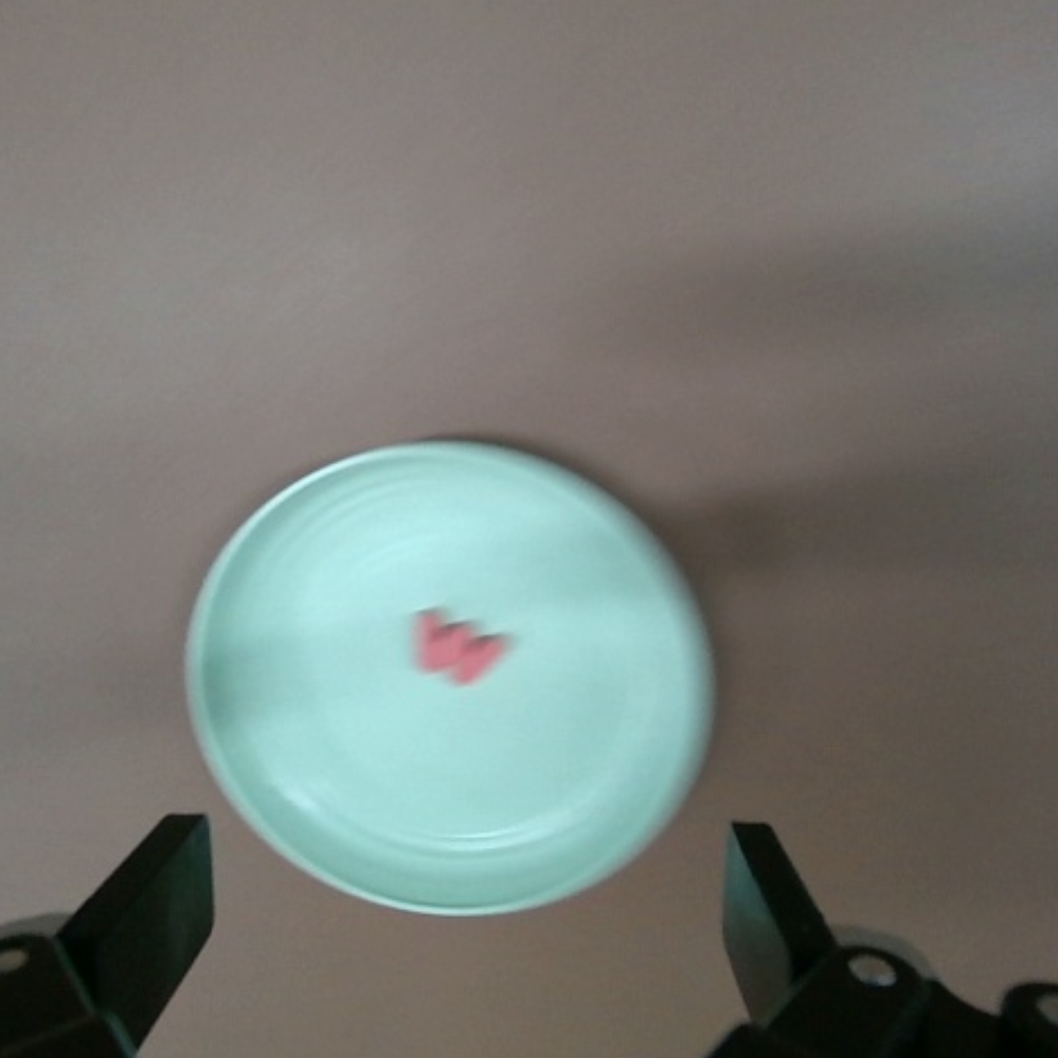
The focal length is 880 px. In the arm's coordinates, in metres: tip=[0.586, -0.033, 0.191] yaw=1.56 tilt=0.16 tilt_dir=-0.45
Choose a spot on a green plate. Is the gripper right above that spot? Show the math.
Green plate: pixel (451, 685)
Where the gripper would land: (530, 585)
Offset right in the picture ≈ -0.034 m
Offset up in the picture ≈ -0.043 m
Picture right, in the arm's axes = (cos(yaw), sin(yaw)) = (cos(1.56), sin(1.56)) = (0.011, 1.000)
Picture up, in the arm's axes = (-sin(yaw), cos(yaw)) = (-1.000, 0.011)
Move = offset right × picture right + offset up × picture up = -0.034 × (0.011, 1.000) + (-0.043) × (-1.000, 0.011) = (0.043, -0.034) m
New position = tip + move = (0.586, -0.033) + (0.043, -0.034) = (0.629, -0.067) m
Distance to move = √(0.043² + (-0.034)²) = 0.055 m
Lined up (within 0.02 m)? 0.055 ≥ 0.02, so no
